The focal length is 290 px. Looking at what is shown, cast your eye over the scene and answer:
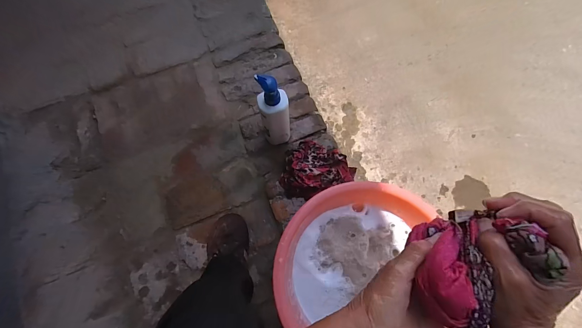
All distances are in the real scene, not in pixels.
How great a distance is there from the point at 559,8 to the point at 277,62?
1026mm

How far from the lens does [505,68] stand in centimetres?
95.6

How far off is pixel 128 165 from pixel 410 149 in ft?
2.650

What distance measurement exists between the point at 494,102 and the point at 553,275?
886 millimetres

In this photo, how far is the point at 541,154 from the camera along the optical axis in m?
0.852

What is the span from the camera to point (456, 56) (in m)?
0.966

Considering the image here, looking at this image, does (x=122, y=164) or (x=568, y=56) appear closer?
(x=122, y=164)

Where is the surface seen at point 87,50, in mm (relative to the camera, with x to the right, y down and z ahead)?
(-617, -344, 878)

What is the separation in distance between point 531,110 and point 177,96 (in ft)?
3.543

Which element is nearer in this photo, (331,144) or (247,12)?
(331,144)

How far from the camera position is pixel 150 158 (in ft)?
2.602

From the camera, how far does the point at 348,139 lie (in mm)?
878

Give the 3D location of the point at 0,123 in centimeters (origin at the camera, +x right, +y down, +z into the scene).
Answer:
(-82.3, -11.6, 82.1)

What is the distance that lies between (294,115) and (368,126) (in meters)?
0.237

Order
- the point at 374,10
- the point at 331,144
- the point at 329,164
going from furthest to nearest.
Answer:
the point at 374,10 → the point at 331,144 → the point at 329,164

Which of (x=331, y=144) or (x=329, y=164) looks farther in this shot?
(x=331, y=144)

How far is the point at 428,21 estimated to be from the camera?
100.6 cm

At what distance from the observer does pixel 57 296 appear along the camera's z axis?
67.3 centimetres

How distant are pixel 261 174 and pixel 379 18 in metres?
0.706

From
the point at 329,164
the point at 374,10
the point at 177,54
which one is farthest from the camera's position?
the point at 374,10

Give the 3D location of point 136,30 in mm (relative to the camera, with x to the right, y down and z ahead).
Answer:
(-487, -419, 910)

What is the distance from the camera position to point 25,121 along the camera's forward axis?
2.683 feet

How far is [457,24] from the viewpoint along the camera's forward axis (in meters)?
1.002
